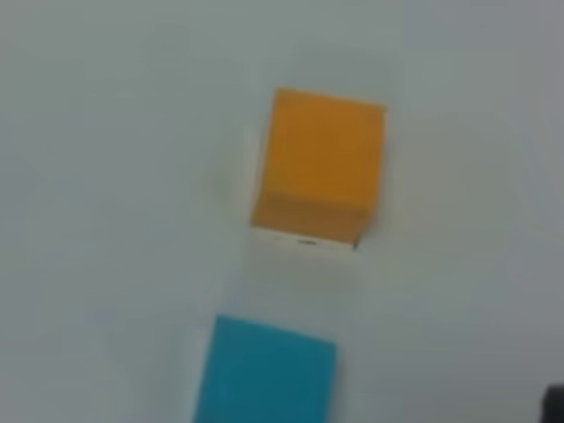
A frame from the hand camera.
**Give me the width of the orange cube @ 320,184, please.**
approx. 4.0 centimetres

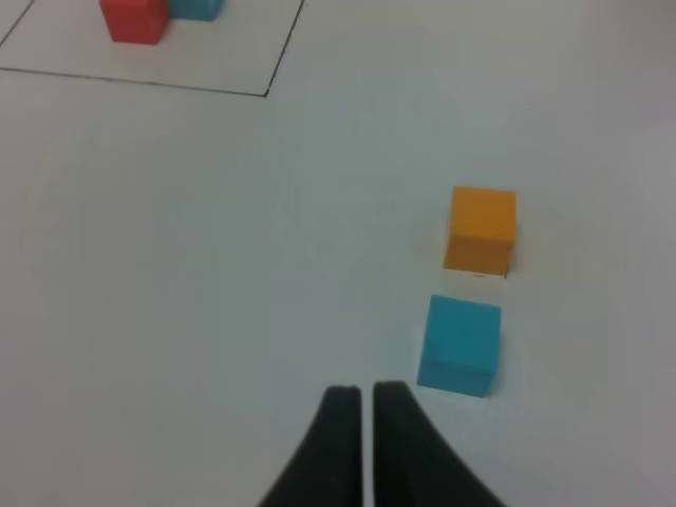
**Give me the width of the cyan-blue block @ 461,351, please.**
approx. 4.0 centimetres

